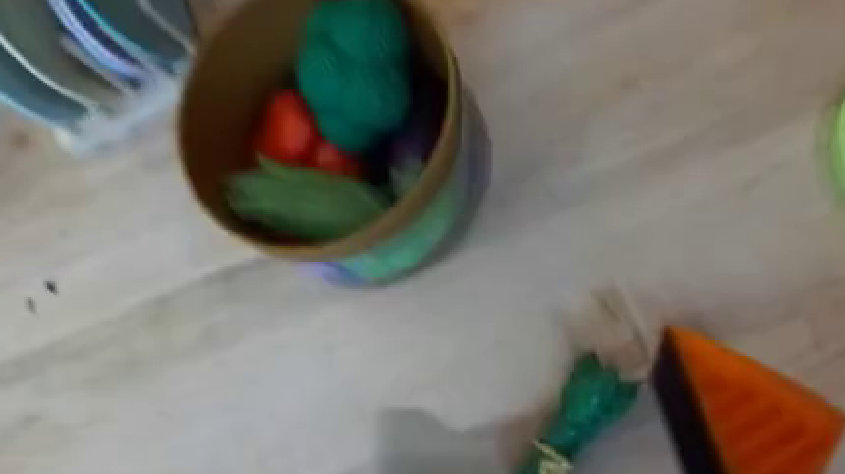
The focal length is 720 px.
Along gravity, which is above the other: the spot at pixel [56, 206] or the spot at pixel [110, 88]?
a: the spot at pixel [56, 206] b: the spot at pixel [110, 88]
b
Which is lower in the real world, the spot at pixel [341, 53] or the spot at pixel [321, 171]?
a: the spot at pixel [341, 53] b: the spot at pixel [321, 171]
b
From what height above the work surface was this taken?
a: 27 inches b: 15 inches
b
